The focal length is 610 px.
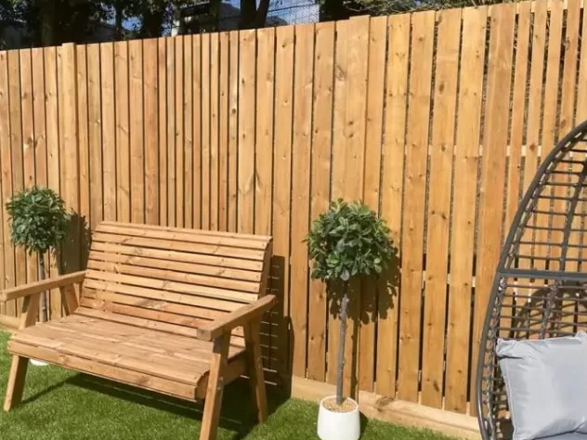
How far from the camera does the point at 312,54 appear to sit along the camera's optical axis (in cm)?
345

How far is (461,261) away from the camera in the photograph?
3.17 meters

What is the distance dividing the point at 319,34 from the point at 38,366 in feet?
9.40

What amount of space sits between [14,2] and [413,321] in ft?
35.4

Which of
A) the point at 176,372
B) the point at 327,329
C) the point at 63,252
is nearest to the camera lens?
the point at 176,372

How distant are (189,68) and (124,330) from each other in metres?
1.67

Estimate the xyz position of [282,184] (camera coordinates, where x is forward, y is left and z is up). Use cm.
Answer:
(360, 6, 21)

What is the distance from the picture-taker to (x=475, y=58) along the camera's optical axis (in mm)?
3037

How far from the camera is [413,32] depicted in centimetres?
319

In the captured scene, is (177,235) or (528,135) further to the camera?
(177,235)

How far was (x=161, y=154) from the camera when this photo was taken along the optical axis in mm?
4006

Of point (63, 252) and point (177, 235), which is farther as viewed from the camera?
point (63, 252)

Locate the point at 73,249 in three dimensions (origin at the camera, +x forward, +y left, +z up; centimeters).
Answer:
(447, 163, -22)

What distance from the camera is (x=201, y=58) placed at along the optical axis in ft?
12.4

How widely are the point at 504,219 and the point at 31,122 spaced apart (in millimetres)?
3455

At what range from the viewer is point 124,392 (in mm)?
3744

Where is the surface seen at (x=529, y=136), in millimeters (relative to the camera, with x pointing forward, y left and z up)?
(2951, -1141, 401)

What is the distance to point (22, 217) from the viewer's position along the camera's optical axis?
4061mm

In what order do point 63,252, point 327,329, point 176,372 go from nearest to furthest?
point 176,372 → point 327,329 → point 63,252

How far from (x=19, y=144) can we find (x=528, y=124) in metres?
3.65

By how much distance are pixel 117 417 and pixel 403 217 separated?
76.8 inches

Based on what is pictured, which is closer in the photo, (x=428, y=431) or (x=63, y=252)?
(x=428, y=431)

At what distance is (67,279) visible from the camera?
3.82 m
